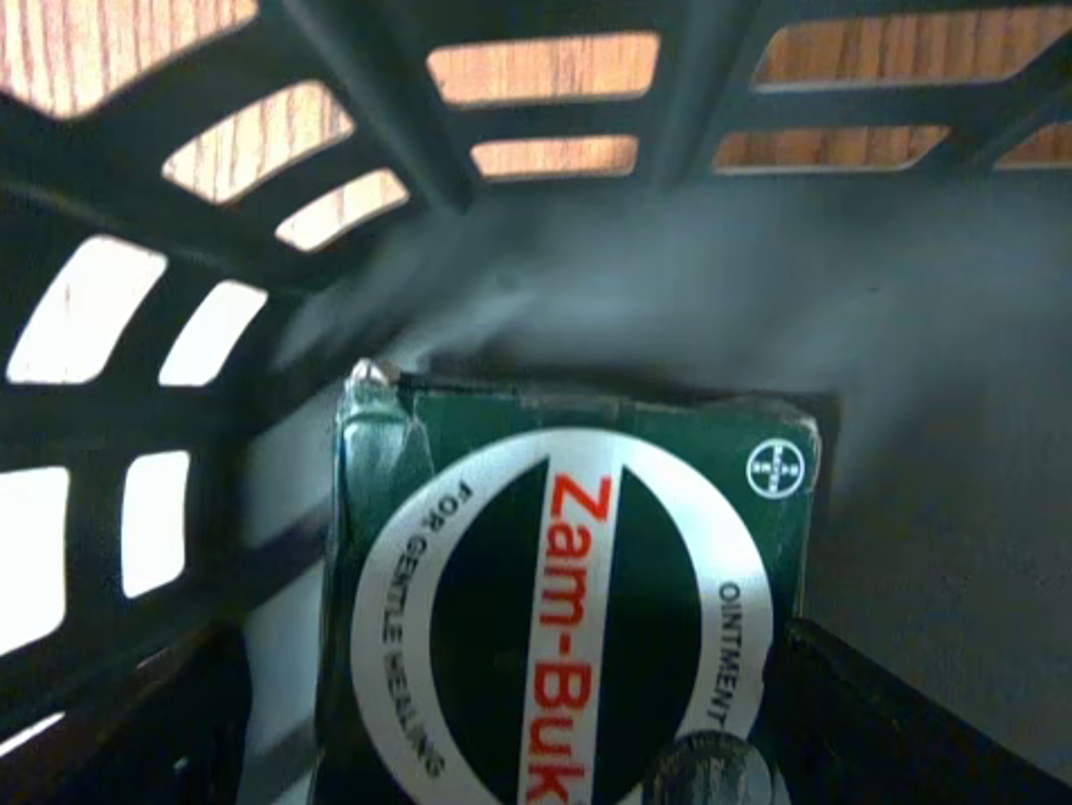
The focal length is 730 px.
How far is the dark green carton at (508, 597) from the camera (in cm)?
9.3
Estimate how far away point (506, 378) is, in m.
0.116
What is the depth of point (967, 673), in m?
0.113
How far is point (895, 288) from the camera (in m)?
0.111
